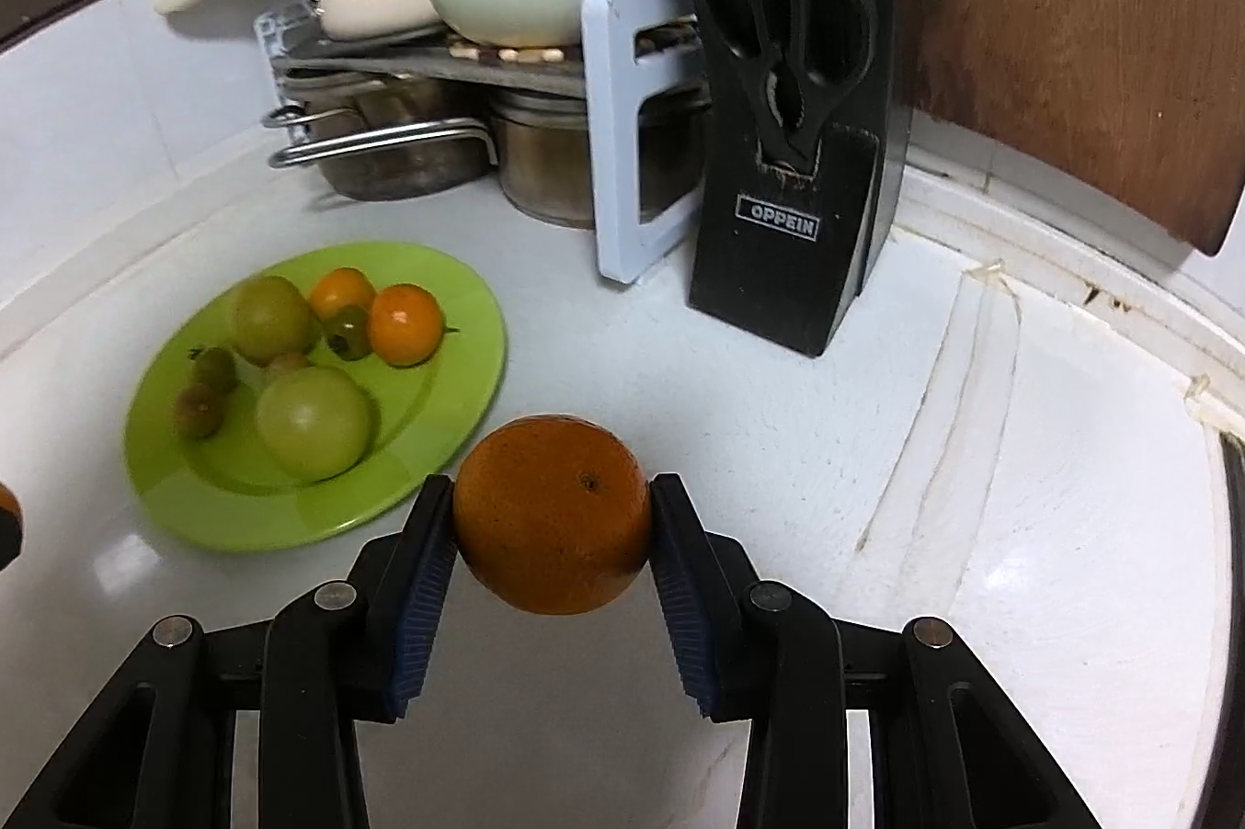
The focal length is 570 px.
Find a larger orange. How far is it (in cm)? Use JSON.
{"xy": [551, 498], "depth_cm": 9.9}
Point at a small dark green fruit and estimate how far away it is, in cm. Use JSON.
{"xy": [199, 411], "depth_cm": 24.4}
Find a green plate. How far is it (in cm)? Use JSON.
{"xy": [223, 493], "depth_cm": 22.0}
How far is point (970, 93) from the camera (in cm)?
25.5
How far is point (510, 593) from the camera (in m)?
0.099
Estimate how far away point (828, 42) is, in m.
0.167
